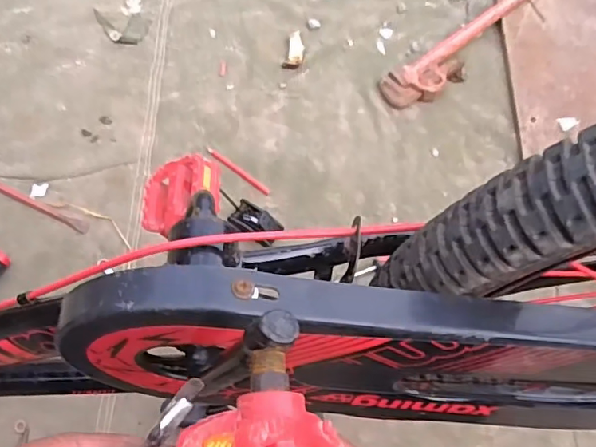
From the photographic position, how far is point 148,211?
1.688 feet

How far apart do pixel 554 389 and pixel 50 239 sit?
77.0 cm

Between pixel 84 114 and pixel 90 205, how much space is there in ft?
0.59

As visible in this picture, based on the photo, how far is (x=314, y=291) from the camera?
0.26 meters

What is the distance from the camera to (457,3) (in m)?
1.21

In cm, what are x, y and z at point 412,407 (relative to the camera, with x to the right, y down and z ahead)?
(7.4, 12.5, 36.1)

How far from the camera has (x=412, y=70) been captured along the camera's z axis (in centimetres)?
108.2

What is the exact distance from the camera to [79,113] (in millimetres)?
972

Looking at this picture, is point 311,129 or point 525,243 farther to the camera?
point 311,129

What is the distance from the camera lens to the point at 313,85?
106.6 centimetres

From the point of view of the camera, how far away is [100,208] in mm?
914

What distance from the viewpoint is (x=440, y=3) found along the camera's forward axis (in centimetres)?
120.7

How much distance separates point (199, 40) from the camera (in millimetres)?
1084

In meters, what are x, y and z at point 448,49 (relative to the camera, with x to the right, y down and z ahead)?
(0.266, -0.312, 1.122)

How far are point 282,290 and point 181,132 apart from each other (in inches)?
31.21

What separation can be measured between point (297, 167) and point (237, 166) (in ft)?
0.35

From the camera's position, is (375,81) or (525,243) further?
(375,81)

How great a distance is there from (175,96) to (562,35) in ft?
2.49

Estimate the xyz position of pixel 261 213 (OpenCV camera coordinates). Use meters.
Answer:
(-0.067, -0.011, 0.887)

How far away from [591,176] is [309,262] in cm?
16.0
